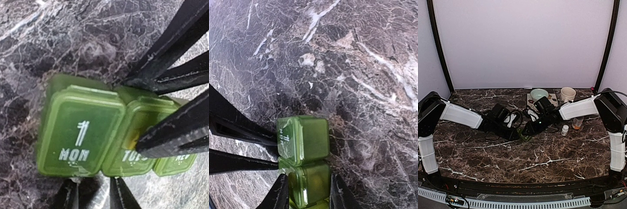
In a straight line, how far is the green pill box seen at x=76, y=134 from the fingertips?
A) 0.062 meters
B) 0.039 meters
B
